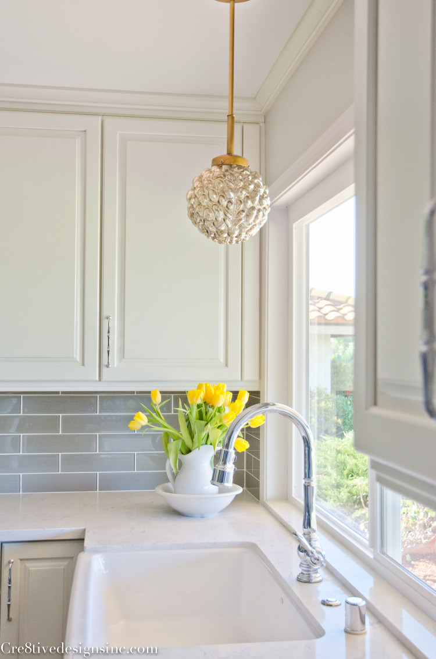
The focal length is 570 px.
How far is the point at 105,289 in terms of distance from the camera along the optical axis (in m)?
2.06

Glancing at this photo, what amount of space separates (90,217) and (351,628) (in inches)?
60.9

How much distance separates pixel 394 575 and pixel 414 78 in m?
1.11

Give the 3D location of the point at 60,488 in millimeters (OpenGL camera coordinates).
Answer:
(-643, -651, -2332)

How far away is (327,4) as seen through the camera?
4.74 ft

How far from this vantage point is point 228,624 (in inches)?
60.7

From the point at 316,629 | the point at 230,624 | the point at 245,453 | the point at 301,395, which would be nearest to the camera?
the point at 316,629

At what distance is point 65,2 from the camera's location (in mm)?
1521

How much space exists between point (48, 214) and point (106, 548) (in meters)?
1.15

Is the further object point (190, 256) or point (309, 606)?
point (190, 256)

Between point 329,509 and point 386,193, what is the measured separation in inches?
51.1

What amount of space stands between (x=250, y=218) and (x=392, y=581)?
892 mm

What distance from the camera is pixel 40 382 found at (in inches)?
80.0

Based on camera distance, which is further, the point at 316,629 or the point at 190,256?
the point at 190,256

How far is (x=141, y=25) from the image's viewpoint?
163 centimetres

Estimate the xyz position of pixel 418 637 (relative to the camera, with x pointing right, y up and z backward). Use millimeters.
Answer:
(369, -566, -1047)

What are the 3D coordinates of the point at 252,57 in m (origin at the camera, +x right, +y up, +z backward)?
(0.11, 0.86, -1.80)

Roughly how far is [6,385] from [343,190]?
4.32 ft

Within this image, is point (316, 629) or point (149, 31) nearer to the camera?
point (316, 629)

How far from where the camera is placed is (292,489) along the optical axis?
206cm

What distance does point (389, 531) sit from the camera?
135cm

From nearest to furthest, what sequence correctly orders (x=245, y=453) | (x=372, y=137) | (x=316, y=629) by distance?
(x=372, y=137) → (x=316, y=629) → (x=245, y=453)

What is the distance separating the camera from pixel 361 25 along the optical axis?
69 centimetres
